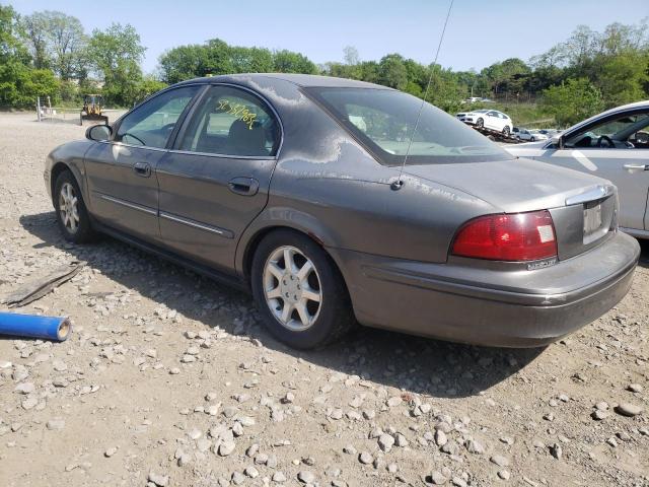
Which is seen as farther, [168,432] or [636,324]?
[636,324]

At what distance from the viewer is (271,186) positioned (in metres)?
3.01

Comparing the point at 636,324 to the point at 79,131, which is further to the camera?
the point at 79,131

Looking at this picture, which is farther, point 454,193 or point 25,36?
point 25,36

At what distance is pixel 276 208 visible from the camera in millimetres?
2975

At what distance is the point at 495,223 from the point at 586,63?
70025 millimetres

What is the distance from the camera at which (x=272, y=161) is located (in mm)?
3088

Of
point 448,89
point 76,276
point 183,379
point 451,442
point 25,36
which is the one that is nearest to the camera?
point 451,442

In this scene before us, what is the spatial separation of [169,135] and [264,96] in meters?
0.90

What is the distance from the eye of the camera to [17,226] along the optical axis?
568 cm

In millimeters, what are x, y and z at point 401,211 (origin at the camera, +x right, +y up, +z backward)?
(357, 149, -2518)

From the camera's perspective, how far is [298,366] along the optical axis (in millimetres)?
2930

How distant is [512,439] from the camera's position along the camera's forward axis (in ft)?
7.75

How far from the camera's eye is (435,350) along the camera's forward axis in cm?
313

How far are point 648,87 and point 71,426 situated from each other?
61481 mm

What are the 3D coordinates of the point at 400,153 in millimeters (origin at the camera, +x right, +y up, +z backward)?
(394, 468, -2818)

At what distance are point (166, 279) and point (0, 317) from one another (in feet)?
4.07

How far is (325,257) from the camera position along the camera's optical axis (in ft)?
9.23

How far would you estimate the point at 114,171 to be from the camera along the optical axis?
4.23 meters

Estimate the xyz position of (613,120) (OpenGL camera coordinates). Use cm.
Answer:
(278, 119, -520)

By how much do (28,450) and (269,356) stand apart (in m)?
1.22

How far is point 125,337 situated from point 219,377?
2.62ft

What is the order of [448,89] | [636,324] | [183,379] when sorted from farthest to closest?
[448,89]
[636,324]
[183,379]
